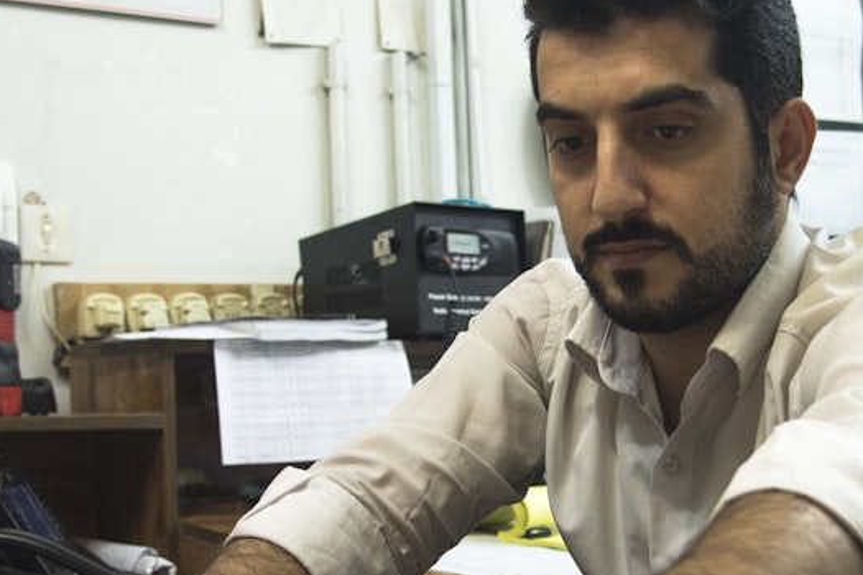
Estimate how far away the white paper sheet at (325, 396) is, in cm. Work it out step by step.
Edge pixels: (215, 385), (412, 385)
Real span ≈ 25.0 cm
Span in pixels = 412 - 215 = 197 px
Focal length ≈ 1360 px
Depth = focal length · real span / span in pixels = 1360 · 25.0 / 197 = 172.6 cm
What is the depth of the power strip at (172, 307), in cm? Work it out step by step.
Edge pixels: (48, 313), (293, 287)
Real span ≈ 37.4 cm
Span in pixels = √((293 - 48)² + (313 - 287)²) = 246 px
Depth = focal length · real span / span in pixels = 1360 · 37.4 / 246 = 206.8 cm
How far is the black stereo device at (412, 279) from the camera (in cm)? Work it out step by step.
Edge pixels: (300, 267), (528, 267)
Real span ≈ 31.8 cm
Span in pixels = 528 - 300 = 228 px
Depth = focal length · real span / span in pixels = 1360 · 31.8 / 228 = 189.7 cm
